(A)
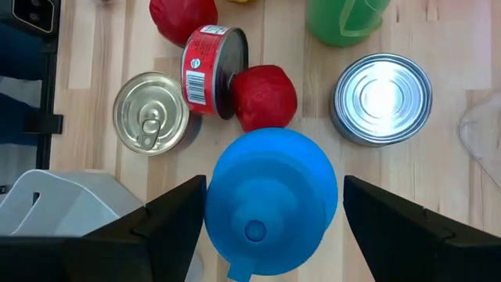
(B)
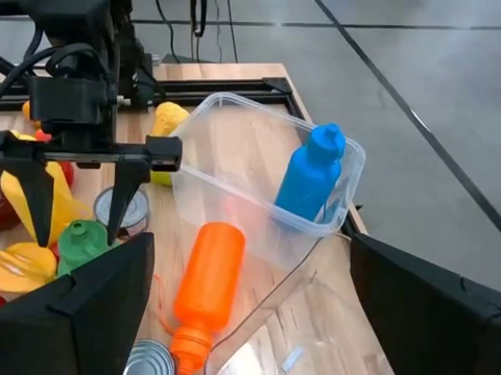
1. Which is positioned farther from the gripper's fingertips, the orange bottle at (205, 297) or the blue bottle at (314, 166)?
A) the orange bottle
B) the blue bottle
B)
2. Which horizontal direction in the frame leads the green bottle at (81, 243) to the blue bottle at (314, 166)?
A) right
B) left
A)
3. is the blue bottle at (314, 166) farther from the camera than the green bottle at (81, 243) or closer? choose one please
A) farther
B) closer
A)
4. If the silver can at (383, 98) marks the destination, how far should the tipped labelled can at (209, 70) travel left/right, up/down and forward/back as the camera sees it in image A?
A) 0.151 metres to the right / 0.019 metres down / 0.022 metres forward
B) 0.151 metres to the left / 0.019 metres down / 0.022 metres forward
A)
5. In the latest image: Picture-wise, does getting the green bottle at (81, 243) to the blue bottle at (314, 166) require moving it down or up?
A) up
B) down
A)
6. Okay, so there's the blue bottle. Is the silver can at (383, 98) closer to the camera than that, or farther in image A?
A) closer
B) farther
B)
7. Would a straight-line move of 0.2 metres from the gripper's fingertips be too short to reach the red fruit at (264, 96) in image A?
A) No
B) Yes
A)
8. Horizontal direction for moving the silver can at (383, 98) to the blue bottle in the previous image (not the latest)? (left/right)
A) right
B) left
B)
